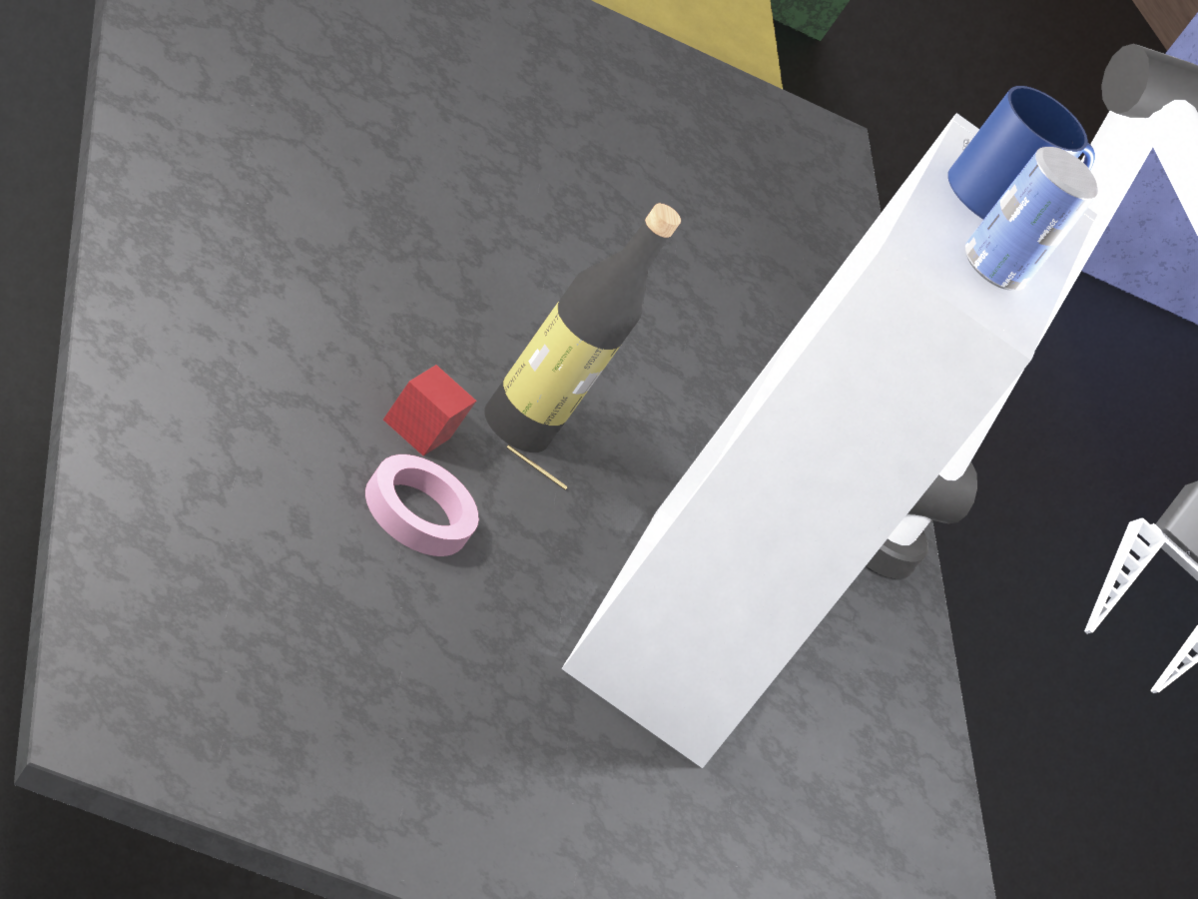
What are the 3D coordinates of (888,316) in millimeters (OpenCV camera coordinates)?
(255, -118, 3438)

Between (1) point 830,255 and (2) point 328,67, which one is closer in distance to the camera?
(2) point 328,67

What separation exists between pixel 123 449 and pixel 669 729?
1.912 feet

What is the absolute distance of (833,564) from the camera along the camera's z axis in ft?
11.715

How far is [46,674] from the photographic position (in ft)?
10.909

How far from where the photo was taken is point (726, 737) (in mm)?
3692

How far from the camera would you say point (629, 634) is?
367.1cm

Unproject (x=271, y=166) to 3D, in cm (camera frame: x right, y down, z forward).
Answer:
(-34.3, -29.6, 406.9)

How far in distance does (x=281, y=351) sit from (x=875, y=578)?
27.63 inches

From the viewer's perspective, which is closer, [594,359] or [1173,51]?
[594,359]

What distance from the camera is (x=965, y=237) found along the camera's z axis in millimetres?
3518

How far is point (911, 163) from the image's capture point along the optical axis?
20.752ft

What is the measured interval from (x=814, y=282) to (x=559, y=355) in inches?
27.24

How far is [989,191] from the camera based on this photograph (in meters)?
3.545

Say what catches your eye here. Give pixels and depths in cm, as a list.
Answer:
- cube (429, 410): 382.0 cm
- can (1031, 218): 343.5 cm

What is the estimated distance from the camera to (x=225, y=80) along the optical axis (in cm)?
414.1

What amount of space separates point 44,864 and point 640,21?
1.445 meters

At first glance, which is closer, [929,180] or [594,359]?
[929,180]
